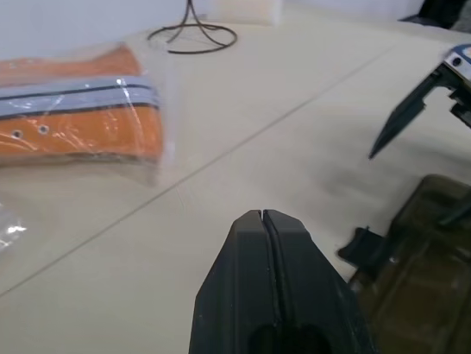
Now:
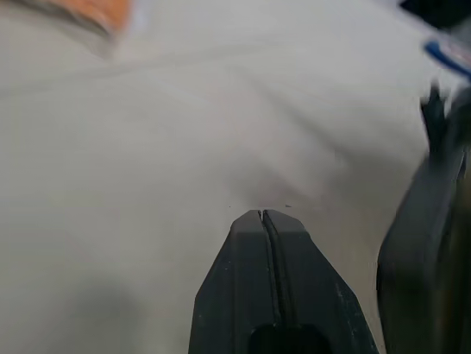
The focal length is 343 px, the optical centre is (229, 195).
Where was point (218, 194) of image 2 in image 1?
hidden
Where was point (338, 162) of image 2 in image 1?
[360, 218]
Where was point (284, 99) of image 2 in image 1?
[301, 168]
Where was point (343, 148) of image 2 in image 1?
[364, 201]
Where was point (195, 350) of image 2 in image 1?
on the gripper
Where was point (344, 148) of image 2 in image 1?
[365, 201]
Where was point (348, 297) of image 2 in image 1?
on the gripper
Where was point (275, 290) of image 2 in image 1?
on the gripper
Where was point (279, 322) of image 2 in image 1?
on the gripper
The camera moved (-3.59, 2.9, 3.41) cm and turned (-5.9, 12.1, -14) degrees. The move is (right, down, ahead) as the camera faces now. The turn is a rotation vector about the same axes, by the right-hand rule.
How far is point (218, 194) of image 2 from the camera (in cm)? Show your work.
Match in image 1: hidden, so can't triangulate
Estimated depth ≈ 17.9 cm
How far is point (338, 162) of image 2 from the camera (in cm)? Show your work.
Match in image 1: (360, 218)
Lens distortion: small
Corrected for the turn = (360, 218) rotated by (5.9, -12.1, 14) degrees = (278, 203)
Disparity in x = 278 - 338 = -60 px
Pixels from centre = 278 - 229 = 49 px
Depth = (focal length · move right - pixels from centre · move ahead) / disparity = (343 · (-3.59) - 49 · 3.41) / (-60) = (-1231.37 - 167.09) / (-60) = -1398.46 / (-60) = 23.3 cm
